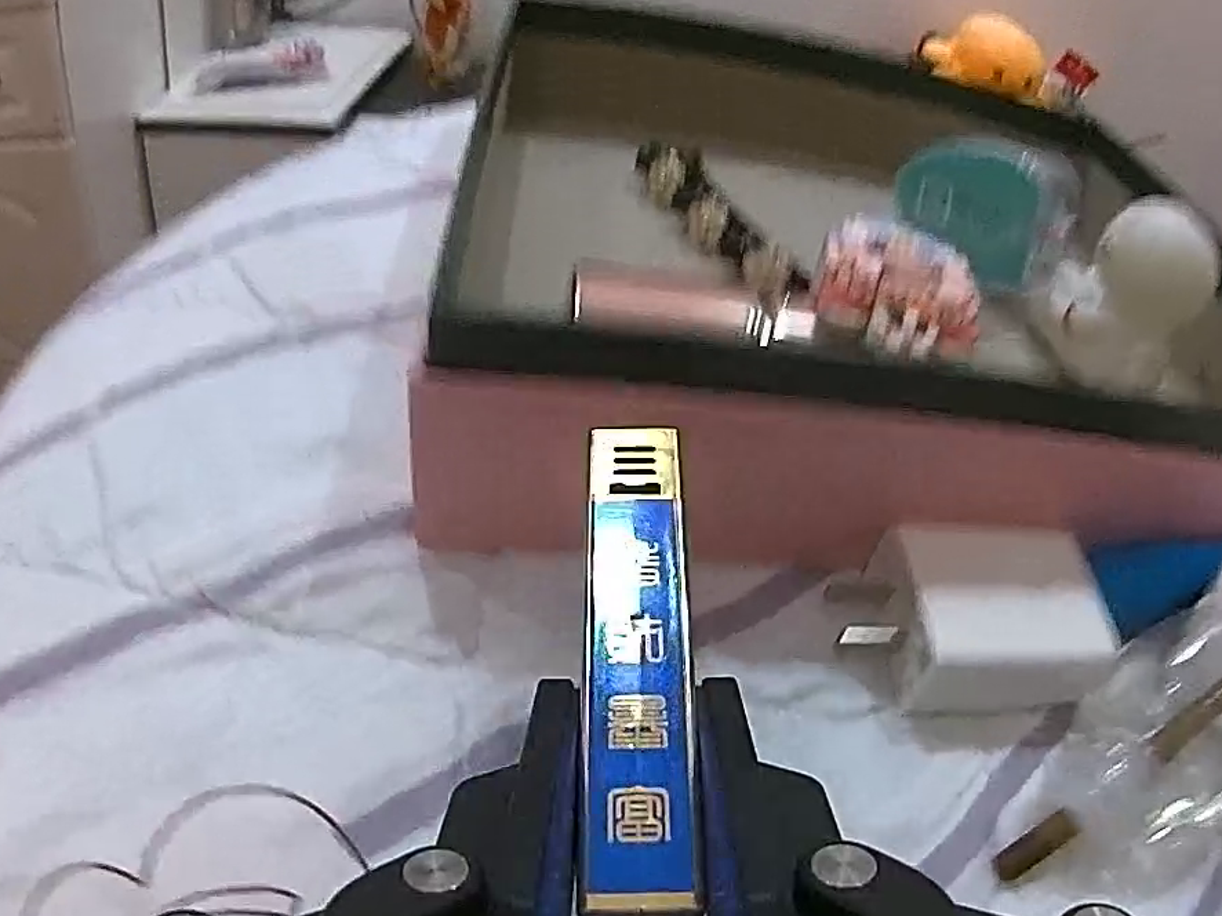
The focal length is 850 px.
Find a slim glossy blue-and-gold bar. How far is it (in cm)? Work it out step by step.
Pixel: (636, 683)
Edge pixels: (584, 687), (693, 687)
Apparent span = 693 − 584 = 109 px
Actual span ≈ 1.5 cm
Depth = focal length × actual span ÷ apparent span = 850 × 1.5 ÷ 109 = 11.7 cm
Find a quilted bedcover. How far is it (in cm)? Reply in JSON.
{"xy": [207, 569], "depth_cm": 16.1}
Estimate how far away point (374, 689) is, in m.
0.151
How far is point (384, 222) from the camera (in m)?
0.265
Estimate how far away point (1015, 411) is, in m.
0.164
